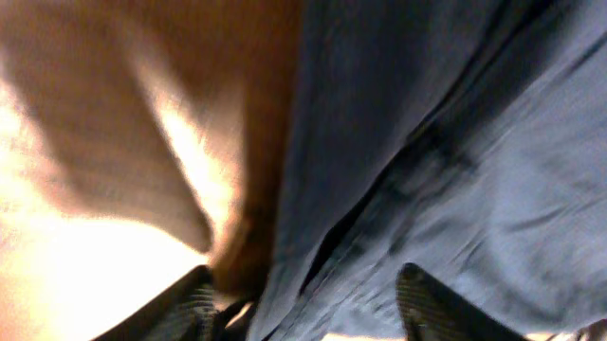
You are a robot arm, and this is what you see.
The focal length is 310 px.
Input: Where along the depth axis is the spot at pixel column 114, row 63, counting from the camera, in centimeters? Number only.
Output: 6.1
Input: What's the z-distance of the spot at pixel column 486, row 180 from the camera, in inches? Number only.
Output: 5.2
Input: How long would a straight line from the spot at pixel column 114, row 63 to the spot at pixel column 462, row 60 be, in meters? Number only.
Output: 0.091
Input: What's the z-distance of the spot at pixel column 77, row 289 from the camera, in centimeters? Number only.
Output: 9.0
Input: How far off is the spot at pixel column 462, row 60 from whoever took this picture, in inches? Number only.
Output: 3.6
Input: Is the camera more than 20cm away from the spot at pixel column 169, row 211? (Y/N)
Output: N
